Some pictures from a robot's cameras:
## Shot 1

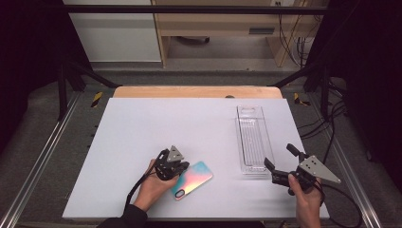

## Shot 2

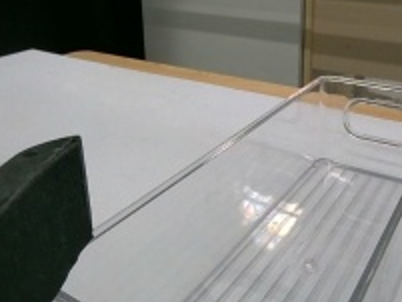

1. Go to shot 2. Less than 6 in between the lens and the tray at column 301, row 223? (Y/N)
N
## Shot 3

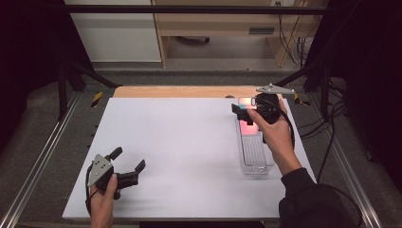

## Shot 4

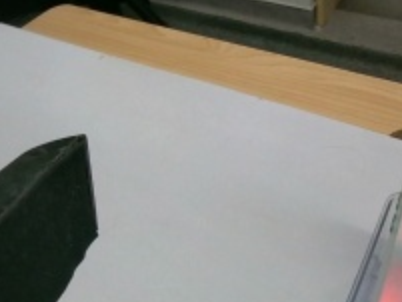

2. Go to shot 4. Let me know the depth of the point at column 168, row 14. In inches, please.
approximately 69.5 in
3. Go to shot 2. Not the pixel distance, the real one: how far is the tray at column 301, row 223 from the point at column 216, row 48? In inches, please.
approximately 60.0 in
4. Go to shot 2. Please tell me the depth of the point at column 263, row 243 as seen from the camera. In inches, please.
approximately 10.4 in
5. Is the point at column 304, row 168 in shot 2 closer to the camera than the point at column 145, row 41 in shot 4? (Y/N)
Y
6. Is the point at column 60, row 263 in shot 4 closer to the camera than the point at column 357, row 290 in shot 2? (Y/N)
Y
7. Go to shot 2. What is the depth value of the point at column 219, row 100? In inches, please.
approximately 19.3 in
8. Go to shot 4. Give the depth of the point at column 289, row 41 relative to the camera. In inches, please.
approximately 60.4 in
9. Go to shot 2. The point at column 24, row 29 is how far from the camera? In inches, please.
approximately 58.9 in
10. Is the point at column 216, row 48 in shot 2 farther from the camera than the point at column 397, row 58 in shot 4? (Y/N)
Y
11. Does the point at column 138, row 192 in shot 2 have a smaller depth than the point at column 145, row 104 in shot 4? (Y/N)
Y
